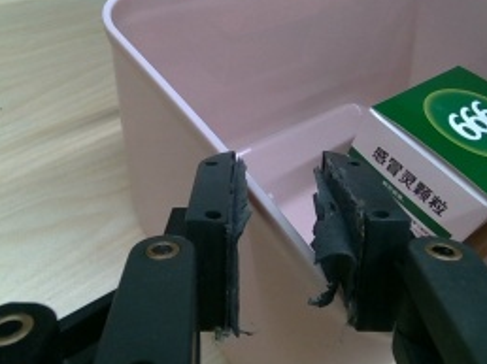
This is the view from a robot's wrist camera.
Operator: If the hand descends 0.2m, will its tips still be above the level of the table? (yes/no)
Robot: no
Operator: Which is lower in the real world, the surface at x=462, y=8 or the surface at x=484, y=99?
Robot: the surface at x=484, y=99
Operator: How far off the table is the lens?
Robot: 0.205m
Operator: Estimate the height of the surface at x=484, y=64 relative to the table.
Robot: 0.082m
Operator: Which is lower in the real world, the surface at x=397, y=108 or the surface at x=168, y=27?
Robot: the surface at x=397, y=108
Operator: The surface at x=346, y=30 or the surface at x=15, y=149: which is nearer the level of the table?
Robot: the surface at x=15, y=149
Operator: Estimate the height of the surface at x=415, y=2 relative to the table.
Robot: 0.094m
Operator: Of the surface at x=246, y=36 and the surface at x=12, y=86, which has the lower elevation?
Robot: the surface at x=12, y=86
